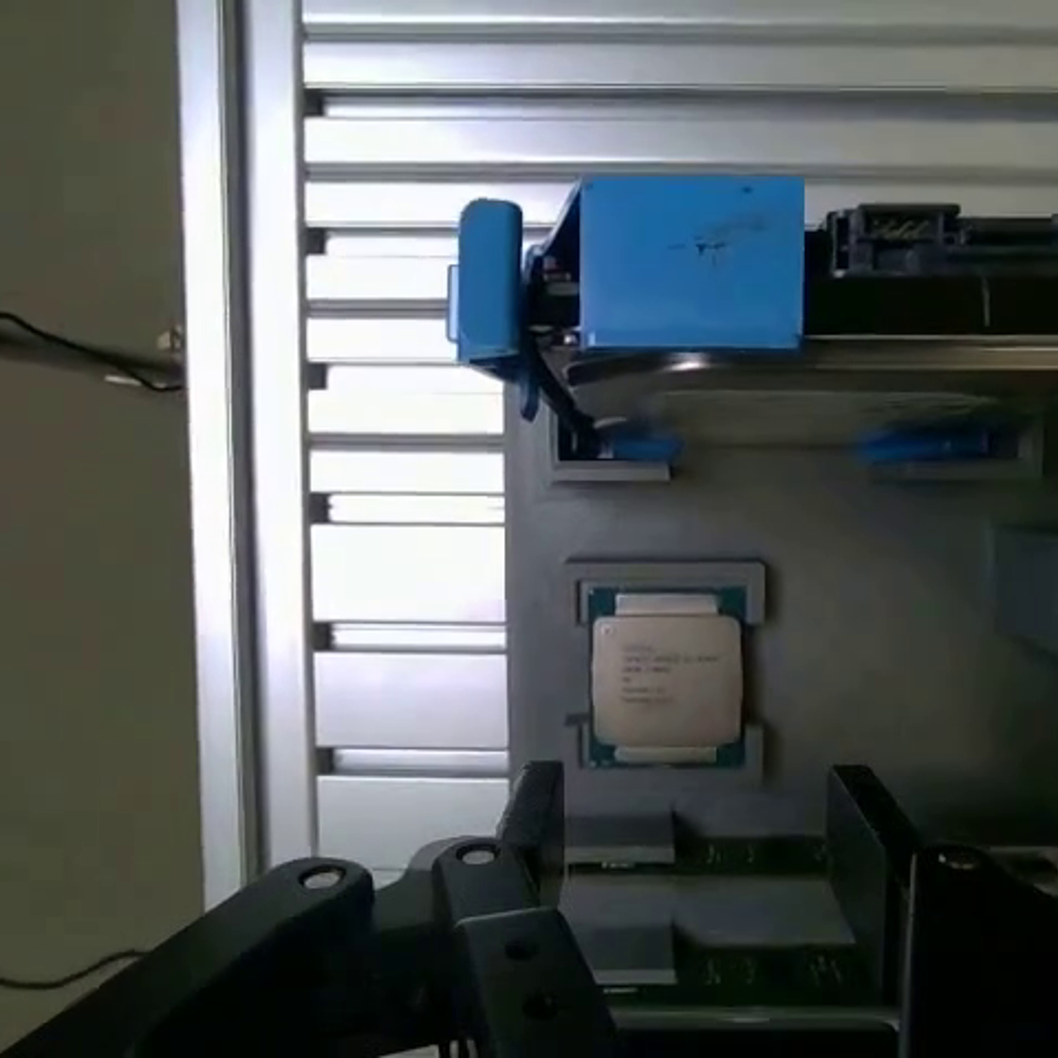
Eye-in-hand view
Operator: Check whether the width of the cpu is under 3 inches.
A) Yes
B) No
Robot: A) Yes
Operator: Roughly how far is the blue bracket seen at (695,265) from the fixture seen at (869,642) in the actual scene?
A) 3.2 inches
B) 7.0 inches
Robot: B) 7.0 inches
